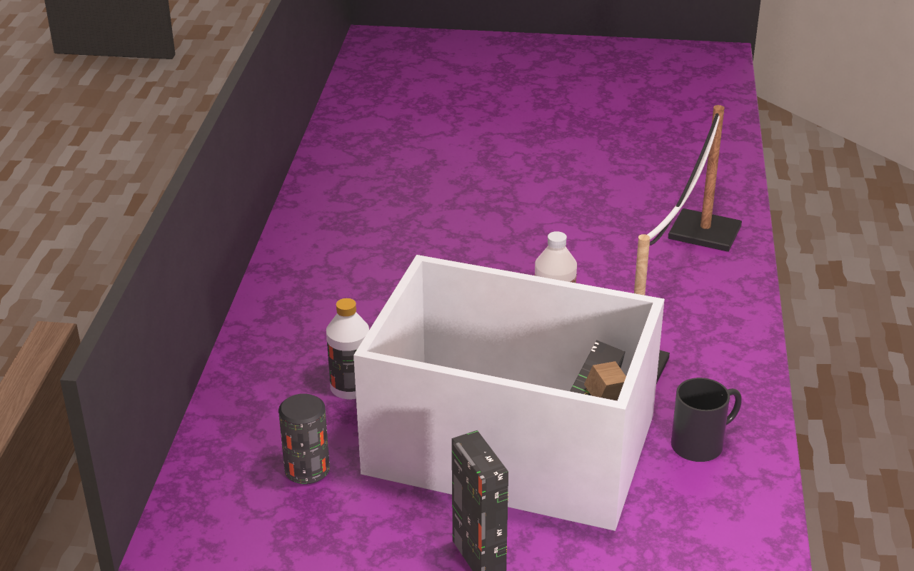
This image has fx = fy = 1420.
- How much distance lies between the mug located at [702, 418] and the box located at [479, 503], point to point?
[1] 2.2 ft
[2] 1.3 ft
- [2]
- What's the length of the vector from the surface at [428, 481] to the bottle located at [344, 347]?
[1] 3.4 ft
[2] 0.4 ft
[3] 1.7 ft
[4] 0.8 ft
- [4]
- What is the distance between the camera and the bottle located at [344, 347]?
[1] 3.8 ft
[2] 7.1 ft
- [2]
